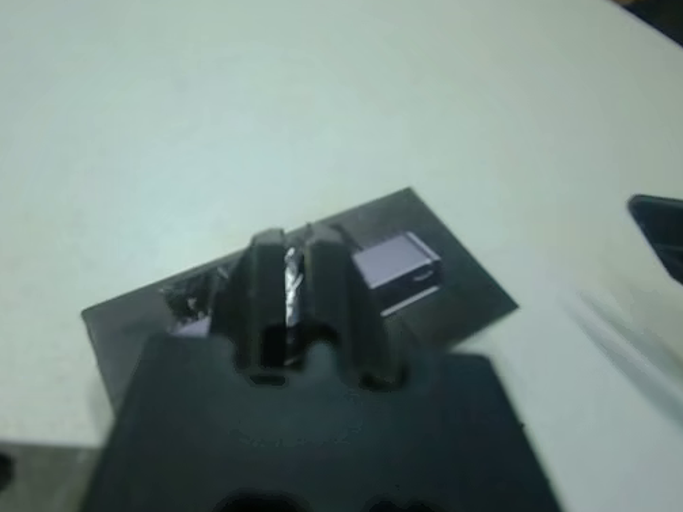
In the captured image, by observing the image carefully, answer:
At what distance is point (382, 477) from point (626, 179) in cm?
34.5

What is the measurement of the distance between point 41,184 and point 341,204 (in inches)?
5.36

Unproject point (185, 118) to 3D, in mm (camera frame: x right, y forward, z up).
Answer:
(-85, 212, 75)

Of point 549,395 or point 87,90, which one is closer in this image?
point 549,395

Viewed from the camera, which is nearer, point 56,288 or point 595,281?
point 56,288

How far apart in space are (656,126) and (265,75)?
0.363m

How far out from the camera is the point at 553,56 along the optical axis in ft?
1.432

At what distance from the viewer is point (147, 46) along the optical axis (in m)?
0.243

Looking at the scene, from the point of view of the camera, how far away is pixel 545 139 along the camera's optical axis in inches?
12.45

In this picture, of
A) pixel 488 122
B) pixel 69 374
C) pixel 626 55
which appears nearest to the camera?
pixel 69 374

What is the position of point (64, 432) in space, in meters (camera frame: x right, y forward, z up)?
(-0.082, 0.108, -0.052)

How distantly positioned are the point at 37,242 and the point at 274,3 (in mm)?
283

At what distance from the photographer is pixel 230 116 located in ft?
0.735

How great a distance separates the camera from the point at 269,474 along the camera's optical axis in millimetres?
42

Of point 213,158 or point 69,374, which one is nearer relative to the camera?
point 69,374

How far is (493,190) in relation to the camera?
25.4 cm

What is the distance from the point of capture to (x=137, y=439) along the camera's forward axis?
0.043 meters

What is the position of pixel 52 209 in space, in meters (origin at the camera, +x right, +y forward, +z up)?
(-0.118, 0.152, 0.019)

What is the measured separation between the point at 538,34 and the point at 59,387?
541mm

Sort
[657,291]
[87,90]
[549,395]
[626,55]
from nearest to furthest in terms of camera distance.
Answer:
[549,395]
[87,90]
[657,291]
[626,55]

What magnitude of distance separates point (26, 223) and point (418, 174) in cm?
19.8

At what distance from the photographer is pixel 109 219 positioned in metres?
0.158

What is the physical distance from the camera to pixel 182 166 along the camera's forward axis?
0.190 metres
